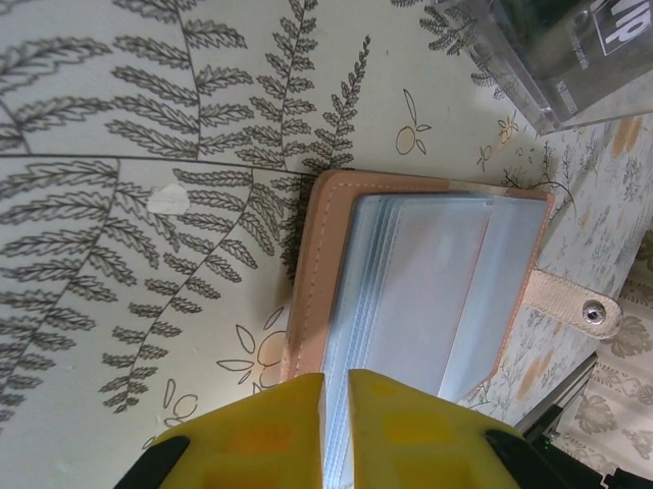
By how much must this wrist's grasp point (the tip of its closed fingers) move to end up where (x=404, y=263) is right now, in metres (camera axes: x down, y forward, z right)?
(-0.029, 0.015, 0.019)

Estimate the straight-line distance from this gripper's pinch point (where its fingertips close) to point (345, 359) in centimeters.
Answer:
1.5

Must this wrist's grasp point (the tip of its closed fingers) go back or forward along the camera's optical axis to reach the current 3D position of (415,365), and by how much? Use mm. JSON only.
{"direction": "forward", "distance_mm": 42}

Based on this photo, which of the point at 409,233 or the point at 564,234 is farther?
the point at 564,234

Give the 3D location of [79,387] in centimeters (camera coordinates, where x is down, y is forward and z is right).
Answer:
(2.5, 7.0, -4.5)

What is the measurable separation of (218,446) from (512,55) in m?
0.132

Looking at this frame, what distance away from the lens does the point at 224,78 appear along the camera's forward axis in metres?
0.070

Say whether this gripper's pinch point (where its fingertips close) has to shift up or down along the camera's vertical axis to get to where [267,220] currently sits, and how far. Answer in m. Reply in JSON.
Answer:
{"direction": "up", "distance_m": 0.040}

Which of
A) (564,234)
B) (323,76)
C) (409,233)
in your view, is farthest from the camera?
(564,234)

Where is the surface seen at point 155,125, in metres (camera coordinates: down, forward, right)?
(-0.020, 0.065, -0.029)

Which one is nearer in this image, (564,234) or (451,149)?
(451,149)

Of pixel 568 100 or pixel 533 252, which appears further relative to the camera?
pixel 533 252

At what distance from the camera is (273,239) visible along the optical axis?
0.090 meters

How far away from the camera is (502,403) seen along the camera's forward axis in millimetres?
292

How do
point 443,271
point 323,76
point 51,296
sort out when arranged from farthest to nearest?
point 443,271 → point 323,76 → point 51,296

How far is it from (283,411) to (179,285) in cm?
3.1

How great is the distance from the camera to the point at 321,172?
88mm

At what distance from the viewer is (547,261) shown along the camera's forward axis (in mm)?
250

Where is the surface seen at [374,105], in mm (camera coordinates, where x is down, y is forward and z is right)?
(-35, 99, 11)

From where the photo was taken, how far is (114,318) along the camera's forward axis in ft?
0.231

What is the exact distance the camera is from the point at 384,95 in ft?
0.328

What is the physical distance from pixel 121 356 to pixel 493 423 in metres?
0.067

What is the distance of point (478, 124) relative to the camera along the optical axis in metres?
0.136

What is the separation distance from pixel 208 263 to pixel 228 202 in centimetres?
1.3

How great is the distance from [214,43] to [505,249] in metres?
0.136

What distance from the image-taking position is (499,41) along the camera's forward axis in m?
0.116

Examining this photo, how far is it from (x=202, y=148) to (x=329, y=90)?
0.106 feet
